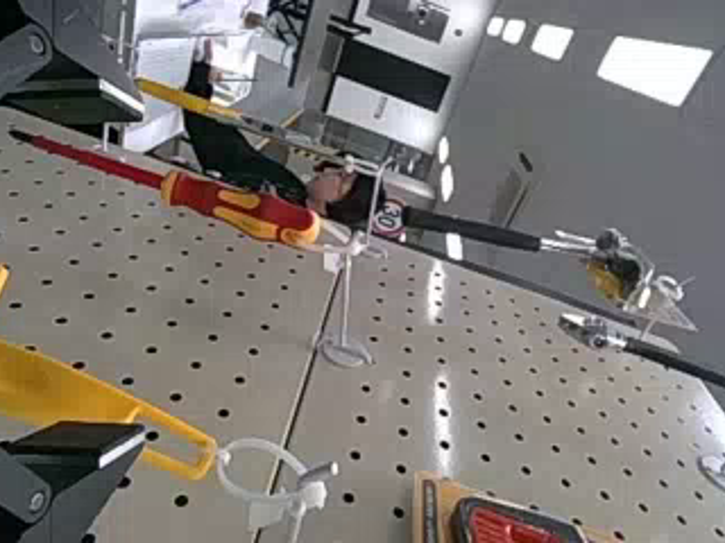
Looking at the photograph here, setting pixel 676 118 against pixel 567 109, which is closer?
pixel 676 118

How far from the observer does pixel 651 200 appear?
7.596 feet

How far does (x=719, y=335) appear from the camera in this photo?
178.1cm

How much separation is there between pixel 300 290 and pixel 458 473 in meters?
0.193

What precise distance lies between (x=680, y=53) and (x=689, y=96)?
27.3 cm

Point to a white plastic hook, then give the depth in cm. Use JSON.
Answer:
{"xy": [266, 476], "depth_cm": 26.3}

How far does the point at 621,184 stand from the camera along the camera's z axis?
2574 millimetres

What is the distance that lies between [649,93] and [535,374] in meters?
2.653

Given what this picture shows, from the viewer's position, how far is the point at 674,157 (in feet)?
7.307

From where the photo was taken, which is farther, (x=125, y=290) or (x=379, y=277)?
(x=379, y=277)

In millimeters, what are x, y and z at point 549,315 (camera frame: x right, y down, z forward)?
(199, 47, 521)

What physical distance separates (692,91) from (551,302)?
2238 millimetres

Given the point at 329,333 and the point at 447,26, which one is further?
the point at 447,26

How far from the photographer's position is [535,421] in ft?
1.210

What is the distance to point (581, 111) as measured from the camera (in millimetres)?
3107

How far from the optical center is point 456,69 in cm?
488.3

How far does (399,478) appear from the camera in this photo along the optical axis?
28.8cm

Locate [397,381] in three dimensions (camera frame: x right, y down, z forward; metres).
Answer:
(0.026, 0.080, 0.358)
